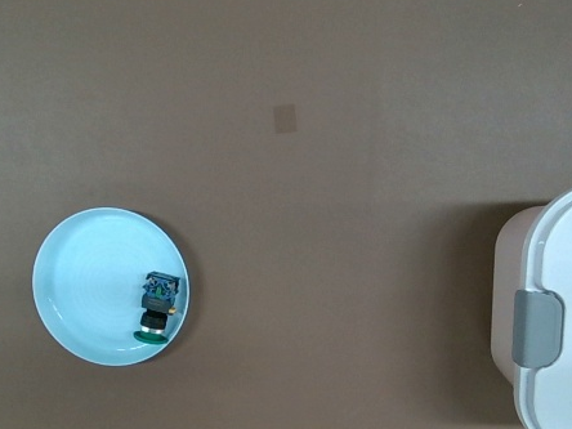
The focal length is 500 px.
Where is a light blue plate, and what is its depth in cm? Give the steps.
Pixel: (97, 258)
Endpoints: (110, 208), (110, 365)
Apparent size = 365 - 208 = 157 px
Real size ~ 18.4 cm
Distance = focal length * real size / apparent size = 500 * 18.4 / 157 = 58.6 cm
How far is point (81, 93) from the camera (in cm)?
55.8
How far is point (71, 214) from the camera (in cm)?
58.2
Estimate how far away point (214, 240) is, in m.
0.57
